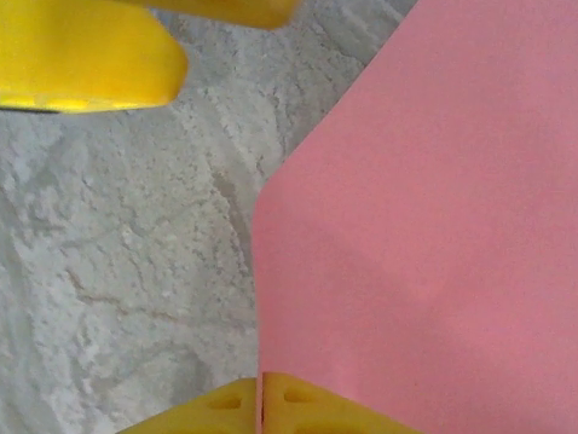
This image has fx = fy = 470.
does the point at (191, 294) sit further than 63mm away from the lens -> yep
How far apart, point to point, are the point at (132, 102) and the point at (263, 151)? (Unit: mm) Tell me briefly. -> A straight line from the point at (132, 102) to the point at (263, 151) would be 49mm long.
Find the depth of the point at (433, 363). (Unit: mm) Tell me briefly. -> Looking through the camera, the point at (433, 363) is about 121mm away.
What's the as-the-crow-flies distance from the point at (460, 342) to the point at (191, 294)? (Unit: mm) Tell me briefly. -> A straight line from the point at (460, 342) to the point at (191, 294) would be 78mm long.
